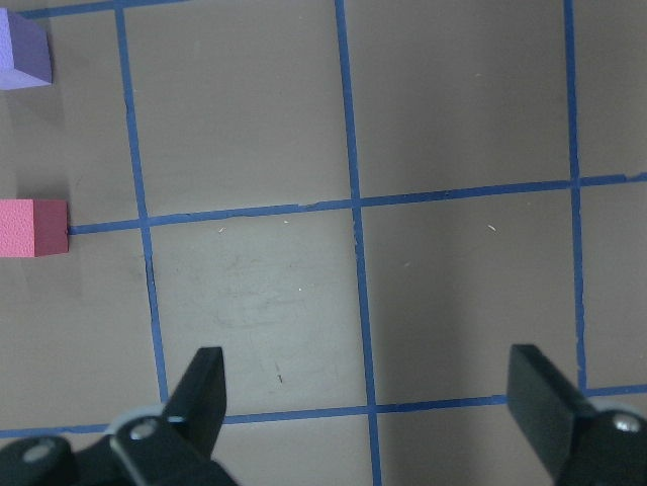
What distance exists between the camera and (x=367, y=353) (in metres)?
0.537

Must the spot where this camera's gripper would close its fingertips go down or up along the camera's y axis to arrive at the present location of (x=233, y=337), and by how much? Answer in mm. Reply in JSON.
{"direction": "down", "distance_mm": 71}

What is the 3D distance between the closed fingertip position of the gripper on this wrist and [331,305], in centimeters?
37.6

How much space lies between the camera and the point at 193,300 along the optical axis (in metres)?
0.538

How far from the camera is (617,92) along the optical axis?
1.653ft

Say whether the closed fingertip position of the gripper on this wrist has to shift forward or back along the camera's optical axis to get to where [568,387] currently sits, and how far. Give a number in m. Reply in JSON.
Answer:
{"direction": "back", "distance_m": 0.043}

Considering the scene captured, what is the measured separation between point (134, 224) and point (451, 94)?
37.7 cm

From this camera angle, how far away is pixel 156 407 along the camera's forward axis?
546 millimetres

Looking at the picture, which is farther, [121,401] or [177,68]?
[121,401]

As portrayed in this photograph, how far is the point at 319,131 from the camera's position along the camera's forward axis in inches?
20.35

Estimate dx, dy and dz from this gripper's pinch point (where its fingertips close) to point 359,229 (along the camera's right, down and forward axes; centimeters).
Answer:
(1.9, -5.2, 36.6)

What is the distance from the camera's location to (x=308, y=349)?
53.9 centimetres

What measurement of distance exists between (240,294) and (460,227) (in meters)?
0.257

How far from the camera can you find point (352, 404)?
0.543 m

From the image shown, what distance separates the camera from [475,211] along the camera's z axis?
0.519 metres

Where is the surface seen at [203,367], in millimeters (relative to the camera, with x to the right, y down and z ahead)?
(-35, 34, 129)

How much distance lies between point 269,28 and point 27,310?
1.380 feet

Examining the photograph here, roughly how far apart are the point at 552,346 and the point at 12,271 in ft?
2.035

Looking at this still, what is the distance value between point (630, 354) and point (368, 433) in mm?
308

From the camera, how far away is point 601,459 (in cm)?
8.4

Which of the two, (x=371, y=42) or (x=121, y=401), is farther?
(x=121, y=401)

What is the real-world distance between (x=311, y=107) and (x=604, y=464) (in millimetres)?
475

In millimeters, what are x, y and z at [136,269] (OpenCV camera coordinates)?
(-221, 32, 536)

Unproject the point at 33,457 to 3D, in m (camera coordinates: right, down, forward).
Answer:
(-0.057, 0.041, 0.090)
